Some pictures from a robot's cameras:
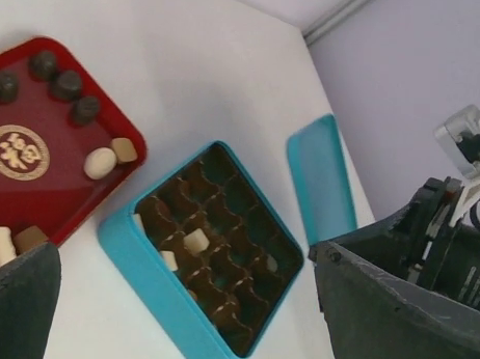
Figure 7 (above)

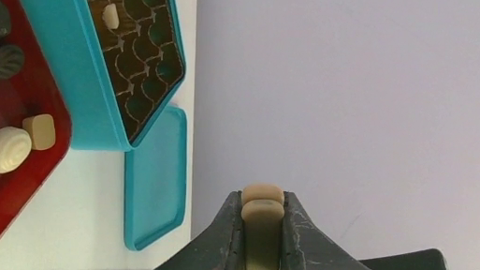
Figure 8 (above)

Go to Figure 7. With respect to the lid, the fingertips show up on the left side of the frame.
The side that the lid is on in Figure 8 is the left.
